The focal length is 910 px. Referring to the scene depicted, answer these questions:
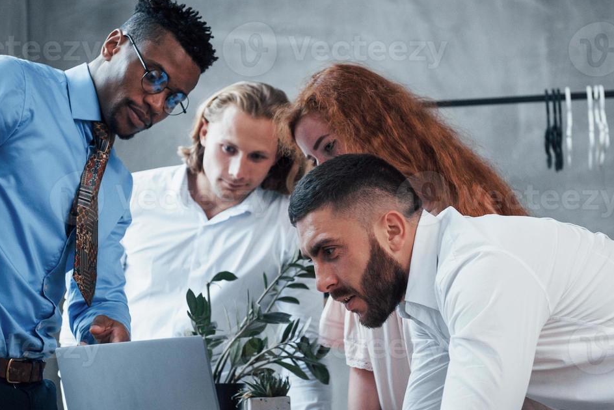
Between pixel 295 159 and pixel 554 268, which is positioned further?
pixel 295 159

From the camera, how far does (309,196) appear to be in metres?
1.52

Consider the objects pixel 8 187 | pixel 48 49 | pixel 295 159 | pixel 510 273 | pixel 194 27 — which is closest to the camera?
pixel 510 273

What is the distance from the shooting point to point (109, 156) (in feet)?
6.50

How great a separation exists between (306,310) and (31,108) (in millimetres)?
1141

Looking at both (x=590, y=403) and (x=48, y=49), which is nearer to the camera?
(x=590, y=403)

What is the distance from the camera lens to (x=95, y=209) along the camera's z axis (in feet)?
6.12

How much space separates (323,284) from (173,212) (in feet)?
4.92

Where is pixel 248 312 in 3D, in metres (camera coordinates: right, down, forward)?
(-0.15, 0.28, 2.32)

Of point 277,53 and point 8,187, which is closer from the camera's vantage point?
point 8,187

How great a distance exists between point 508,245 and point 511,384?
22 centimetres

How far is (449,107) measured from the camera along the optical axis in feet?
11.6

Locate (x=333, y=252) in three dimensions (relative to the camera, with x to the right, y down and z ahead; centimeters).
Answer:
(4, 8, 149)

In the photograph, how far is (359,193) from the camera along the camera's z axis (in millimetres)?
1505

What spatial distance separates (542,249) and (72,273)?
980 millimetres

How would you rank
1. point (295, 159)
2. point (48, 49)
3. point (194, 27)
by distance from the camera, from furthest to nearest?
point (48, 49) → point (295, 159) → point (194, 27)

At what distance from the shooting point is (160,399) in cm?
122

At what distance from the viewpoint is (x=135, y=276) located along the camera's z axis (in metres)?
2.90

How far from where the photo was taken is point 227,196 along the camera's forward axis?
110 inches

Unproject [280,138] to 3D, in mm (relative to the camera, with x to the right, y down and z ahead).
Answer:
(-72, -183, 2483)

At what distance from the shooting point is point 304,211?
151cm

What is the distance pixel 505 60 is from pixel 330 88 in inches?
80.1

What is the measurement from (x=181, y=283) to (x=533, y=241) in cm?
165
